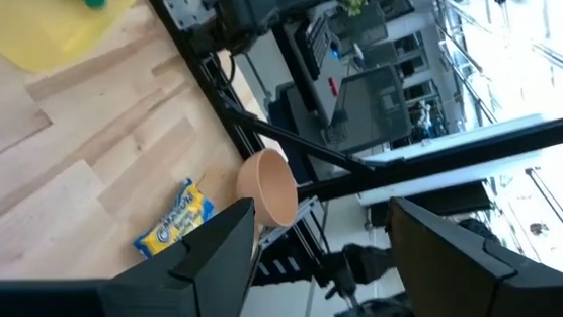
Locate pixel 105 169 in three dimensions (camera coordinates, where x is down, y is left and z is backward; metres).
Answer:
(0.013, 0.205, -0.389)

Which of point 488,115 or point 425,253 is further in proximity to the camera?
point 488,115

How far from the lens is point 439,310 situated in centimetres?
7.5

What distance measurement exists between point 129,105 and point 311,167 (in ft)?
4.453

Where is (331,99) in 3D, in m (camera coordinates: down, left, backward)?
(-0.221, -0.190, -1.225)

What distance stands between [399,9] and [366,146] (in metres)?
3.300

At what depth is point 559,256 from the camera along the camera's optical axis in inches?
151.07

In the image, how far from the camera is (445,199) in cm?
396.2

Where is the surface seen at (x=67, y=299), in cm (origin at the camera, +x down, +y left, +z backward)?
(1.5, 2.3, -3.6)

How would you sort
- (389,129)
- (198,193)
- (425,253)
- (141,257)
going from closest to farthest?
(425,253) < (141,257) < (198,193) < (389,129)

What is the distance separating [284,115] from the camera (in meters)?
1.731

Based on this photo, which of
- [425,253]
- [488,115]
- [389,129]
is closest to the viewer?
[425,253]

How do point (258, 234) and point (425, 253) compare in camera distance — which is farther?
point (258, 234)

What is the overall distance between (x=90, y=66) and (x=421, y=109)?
15.749 feet

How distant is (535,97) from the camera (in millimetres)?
3764

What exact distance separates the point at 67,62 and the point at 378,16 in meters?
3.985

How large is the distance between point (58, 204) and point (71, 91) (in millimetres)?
130

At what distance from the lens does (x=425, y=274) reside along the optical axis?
81 mm

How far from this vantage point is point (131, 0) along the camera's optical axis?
1.369ft

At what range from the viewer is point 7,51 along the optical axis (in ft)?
1.076

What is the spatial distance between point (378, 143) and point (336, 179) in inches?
56.59

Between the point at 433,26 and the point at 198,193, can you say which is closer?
the point at 198,193

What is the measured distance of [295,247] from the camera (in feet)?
2.545
